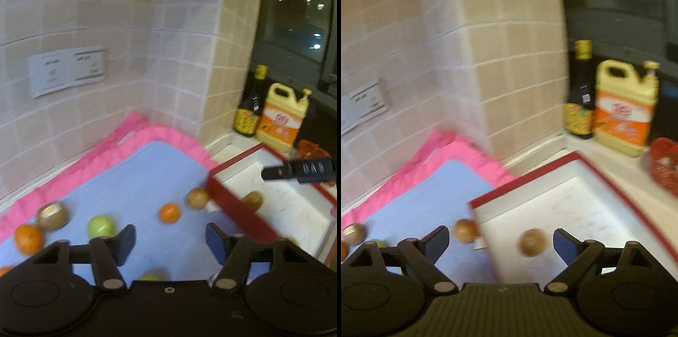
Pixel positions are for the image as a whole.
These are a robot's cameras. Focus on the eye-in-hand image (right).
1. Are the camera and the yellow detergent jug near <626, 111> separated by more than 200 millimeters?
yes
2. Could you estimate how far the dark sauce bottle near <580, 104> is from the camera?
The depth is 45.9 centimeters.
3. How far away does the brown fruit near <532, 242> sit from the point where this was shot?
Looks like 27.3 centimeters.
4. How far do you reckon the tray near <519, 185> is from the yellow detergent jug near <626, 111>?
Somewhere around 30.4 centimeters.
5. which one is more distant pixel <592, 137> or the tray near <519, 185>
Looks like pixel <592, 137>.
